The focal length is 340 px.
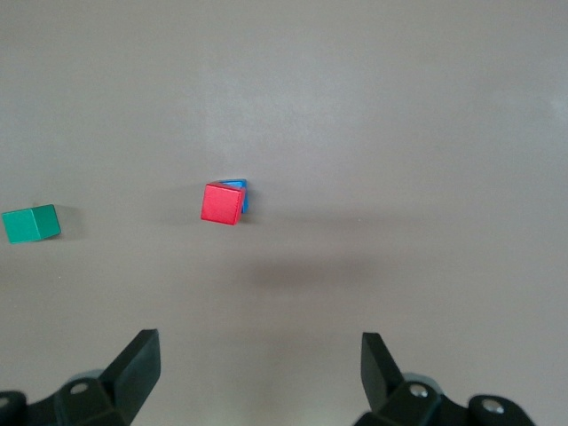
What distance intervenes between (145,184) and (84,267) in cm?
18.3

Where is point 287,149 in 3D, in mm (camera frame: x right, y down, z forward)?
(3, -103, 548)

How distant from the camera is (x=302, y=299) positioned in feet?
1.930

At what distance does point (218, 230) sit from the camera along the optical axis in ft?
1.868

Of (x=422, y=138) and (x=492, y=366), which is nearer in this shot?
(x=422, y=138)

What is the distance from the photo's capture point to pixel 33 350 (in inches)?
23.85

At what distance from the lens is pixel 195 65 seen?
527mm

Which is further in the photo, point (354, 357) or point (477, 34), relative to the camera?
point (354, 357)

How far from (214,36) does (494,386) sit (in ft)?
2.502

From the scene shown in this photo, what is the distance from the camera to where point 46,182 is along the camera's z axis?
0.558 m

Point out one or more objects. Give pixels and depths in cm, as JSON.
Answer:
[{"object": "red block", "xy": [222, 202], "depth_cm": 45.8}]

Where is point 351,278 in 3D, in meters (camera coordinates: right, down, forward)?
(0.110, 0.108, 0.582)

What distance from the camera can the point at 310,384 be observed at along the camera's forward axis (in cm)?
61.4

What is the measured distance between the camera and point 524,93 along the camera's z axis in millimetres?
532

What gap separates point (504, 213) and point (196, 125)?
522 mm

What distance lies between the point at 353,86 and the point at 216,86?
214 millimetres

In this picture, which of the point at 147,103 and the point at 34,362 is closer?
the point at 147,103

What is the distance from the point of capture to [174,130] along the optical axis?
543 mm
